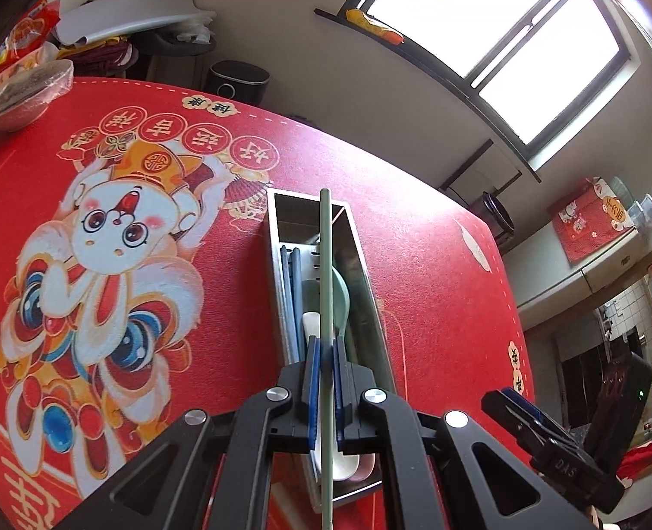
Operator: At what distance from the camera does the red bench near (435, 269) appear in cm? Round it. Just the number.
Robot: 39
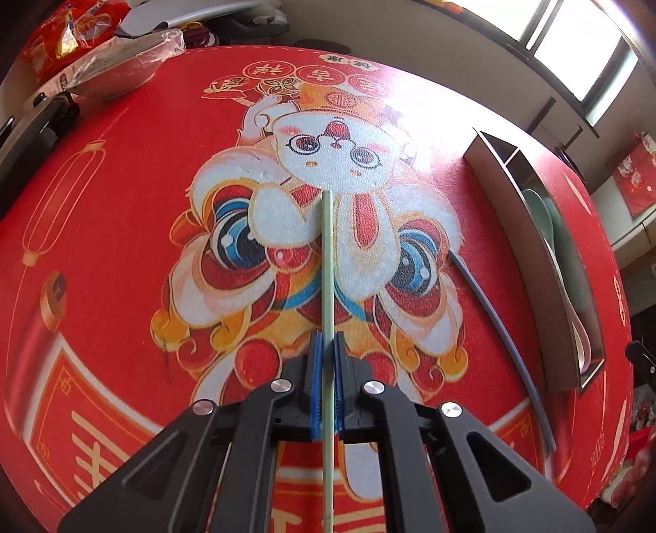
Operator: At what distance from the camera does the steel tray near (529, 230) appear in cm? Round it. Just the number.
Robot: 16
